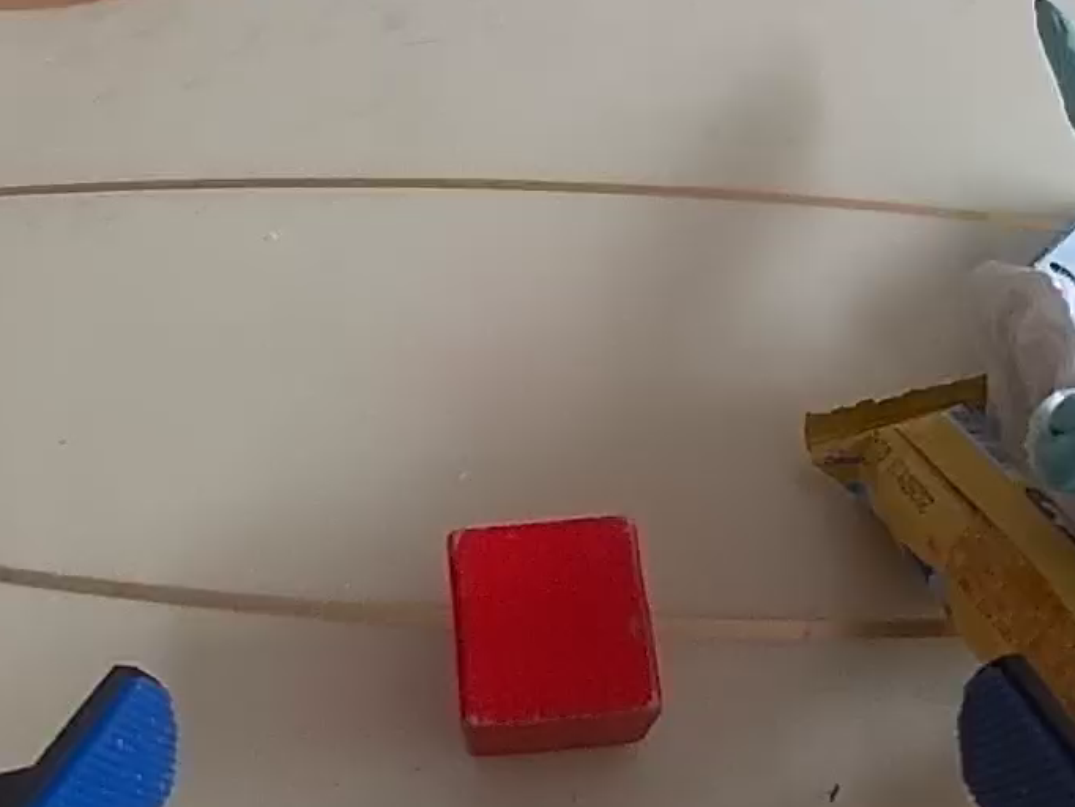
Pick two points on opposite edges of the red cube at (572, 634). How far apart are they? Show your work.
Real size ~ 2.9 cm
Endpoints: (453, 646), (654, 627)
Size in the image = sqrt((654 - 453)**2 + (646 - 627)**2) = 202 px
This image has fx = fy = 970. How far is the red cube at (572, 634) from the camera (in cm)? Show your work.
Distance = focal length * real size / size in the image = 970 * 2.9 / 202 = 13.9 cm
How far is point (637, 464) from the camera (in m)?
0.18
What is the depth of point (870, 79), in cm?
23.8
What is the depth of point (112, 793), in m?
0.09
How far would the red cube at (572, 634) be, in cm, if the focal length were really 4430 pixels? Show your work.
Distance = focal length * real size / size in the image = 4430 * 2.9 / 202 = 63.6 cm
